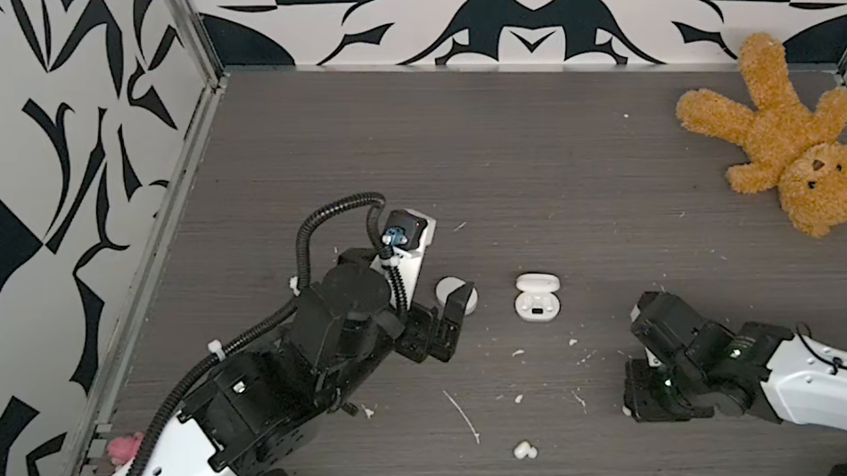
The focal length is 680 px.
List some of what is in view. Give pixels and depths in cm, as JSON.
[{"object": "white earbud charging case", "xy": [537, 300], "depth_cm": 93.8}, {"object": "brown teddy bear", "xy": [825, 188], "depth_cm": 98.3}]
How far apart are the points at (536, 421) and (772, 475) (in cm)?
29.0
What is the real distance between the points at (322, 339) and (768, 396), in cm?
39.0
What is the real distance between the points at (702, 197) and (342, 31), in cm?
68.8
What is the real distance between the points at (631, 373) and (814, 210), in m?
0.41
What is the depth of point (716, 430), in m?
0.84
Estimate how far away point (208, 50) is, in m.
1.23
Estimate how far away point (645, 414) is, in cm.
75.5
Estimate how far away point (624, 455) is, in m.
0.82
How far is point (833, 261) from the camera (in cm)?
100.3
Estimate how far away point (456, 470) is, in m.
0.82
